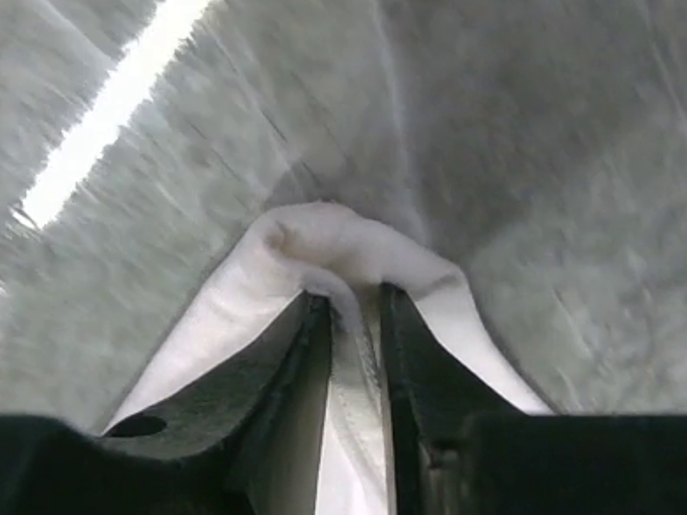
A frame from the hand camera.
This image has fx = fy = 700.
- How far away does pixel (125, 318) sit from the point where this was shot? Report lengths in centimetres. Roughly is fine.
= 16
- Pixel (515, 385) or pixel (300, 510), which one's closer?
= pixel (300, 510)
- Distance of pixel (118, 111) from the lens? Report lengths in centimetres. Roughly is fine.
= 13
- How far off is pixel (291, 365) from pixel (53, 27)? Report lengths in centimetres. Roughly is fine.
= 8
